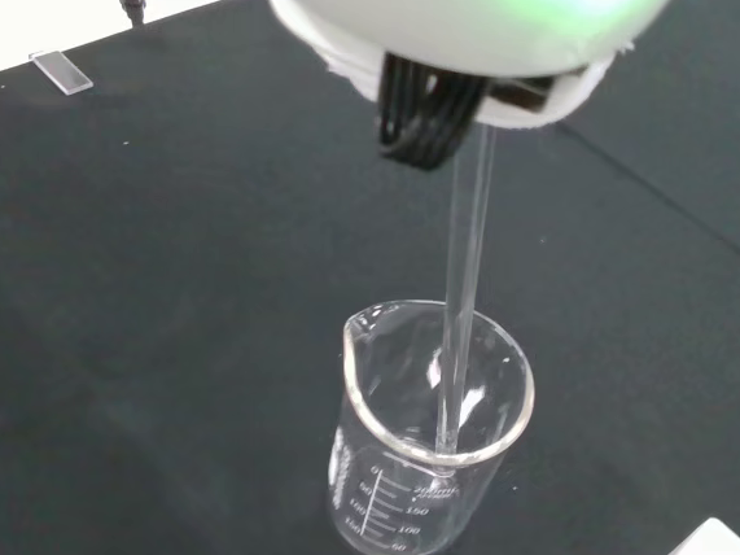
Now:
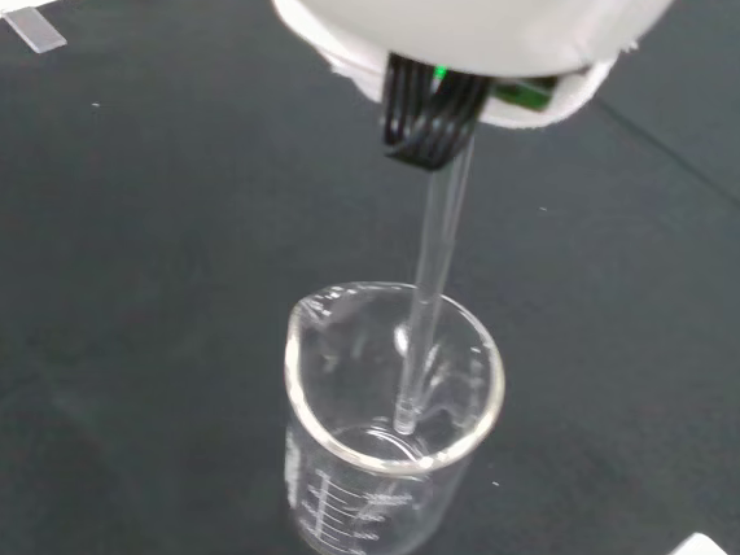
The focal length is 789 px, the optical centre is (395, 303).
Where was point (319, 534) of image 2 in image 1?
[363, 531]
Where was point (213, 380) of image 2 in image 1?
[251, 396]
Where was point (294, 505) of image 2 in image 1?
[339, 505]
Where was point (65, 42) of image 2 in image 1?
[92, 84]
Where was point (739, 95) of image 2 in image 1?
[712, 138]
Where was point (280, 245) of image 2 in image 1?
[305, 272]
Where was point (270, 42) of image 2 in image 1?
[284, 86]
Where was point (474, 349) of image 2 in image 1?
[506, 359]
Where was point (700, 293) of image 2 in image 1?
[688, 316]
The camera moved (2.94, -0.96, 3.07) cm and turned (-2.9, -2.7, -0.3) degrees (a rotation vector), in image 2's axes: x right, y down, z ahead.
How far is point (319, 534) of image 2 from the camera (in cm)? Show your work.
In image 1: (363, 531)
Lens distortion: small
Corrected for the turn = (363, 531) rotated by (2.9, 2.7, 0.3) degrees = (399, 488)
Shift in x = 399 - 319 = 80 px
Pixels from centre = 399 - 395 = 4 px
Depth = (focal length × move right - pixels from centre × move ahead) / shift = (789 × 2.94 - 4 × 3.07) / 80 = (2319.66 - 12.28) / 80 = 2307.38 / 80 = 28.8 cm
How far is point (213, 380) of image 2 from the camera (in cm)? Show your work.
In image 1: (251, 396)
Lens distortion: small
Corrected for the turn = (251, 396) rotated by (2.9, 2.7, 0.3) degrees = (289, 355)
Shift in x = 289 - 213 = 76 px
Pixels from centre = 289 - 395 = -106 px
Depth = (focal length × move right - pixels from centre × move ahead) / shift = (789 × 2.94 - (-106) × 3.07) / 76 = (2319.66 - (-325.42)) / 76 = 2645.08 / 76 = 34.8 cm
